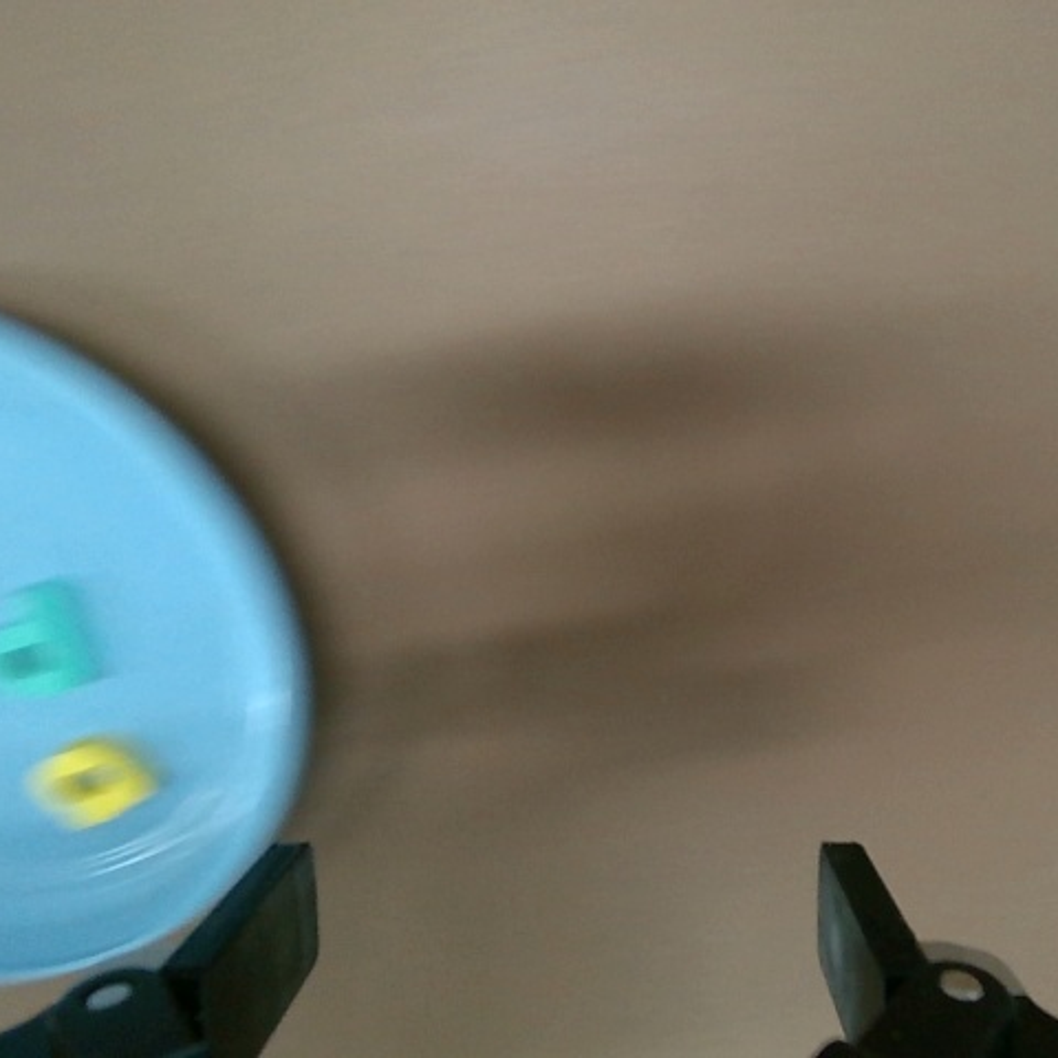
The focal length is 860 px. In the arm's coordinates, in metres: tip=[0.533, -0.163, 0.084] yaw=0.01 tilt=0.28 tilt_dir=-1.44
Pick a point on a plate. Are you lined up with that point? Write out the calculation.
Plate: pixel (113, 486)
Where the gripper would land: (577, 639)
Error right in the image ≈ -0.120 m
Error up in the image ≈ 0.052 m
Image right, in the arm's axes = (cos(yaw), sin(yaw)) = (cos(0.01), sin(0.01)) = (1.000, 0.010)
Image up, in the arm's axes = (-sin(yaw), cos(yaw)) = (-0.010, 1.000)
Move = error right × image right + error up × image up = -0.120 × (1.000, 0.010) + 0.052 × (-0.010, 1.000) = (-0.121, 0.051) m
Target = tip + move = (0.533, -0.163) + (-0.121, 0.051) = (0.412, -0.112) m
Distance to move = √((-0.121)² + 0.051²) = 0.131 m
Lined up (within 0.02 m)? 0.131 ≥ 0.02, so no
